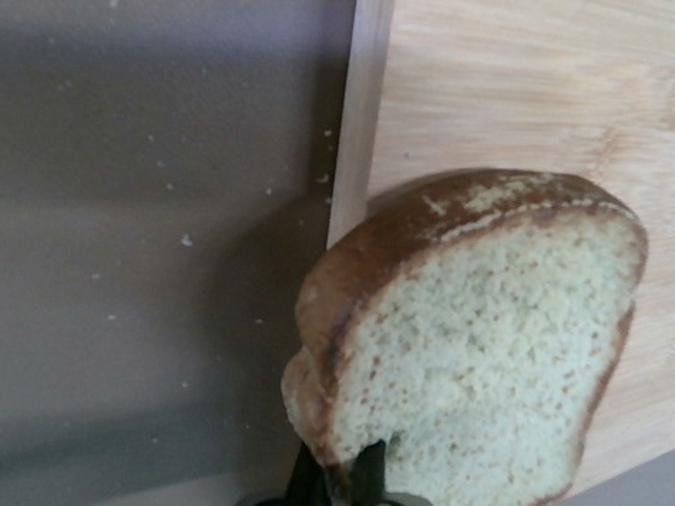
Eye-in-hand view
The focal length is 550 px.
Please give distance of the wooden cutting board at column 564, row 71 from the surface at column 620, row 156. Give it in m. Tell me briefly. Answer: My estimate is 0.04 m.
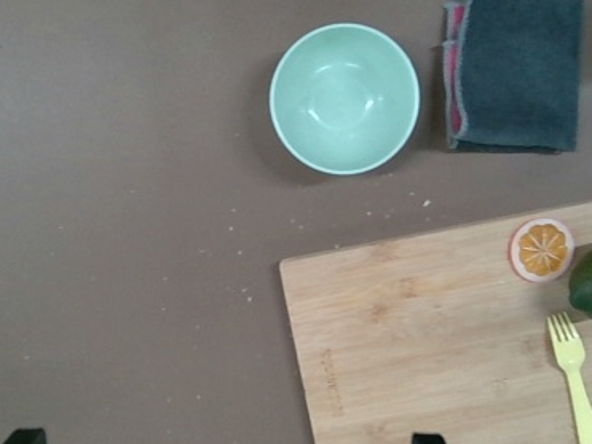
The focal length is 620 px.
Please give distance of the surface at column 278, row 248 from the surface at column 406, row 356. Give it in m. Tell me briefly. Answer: My estimate is 0.15 m.
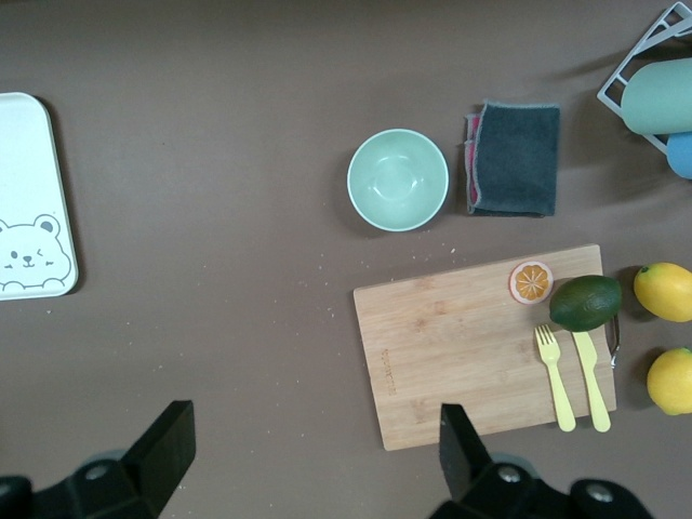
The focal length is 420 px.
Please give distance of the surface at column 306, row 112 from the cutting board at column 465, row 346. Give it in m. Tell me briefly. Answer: My estimate is 0.37 m.
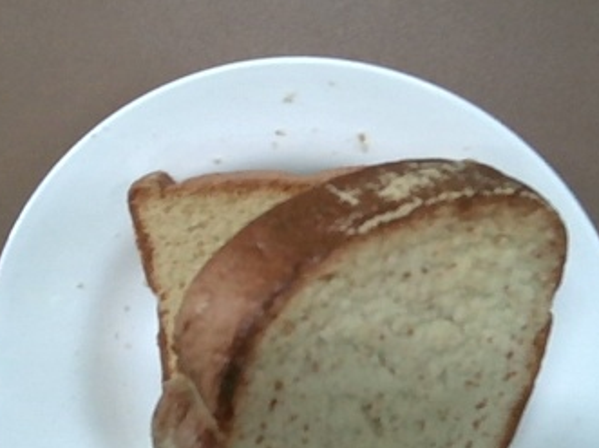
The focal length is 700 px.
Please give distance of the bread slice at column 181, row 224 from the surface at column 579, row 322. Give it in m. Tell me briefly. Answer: My estimate is 0.13 m.
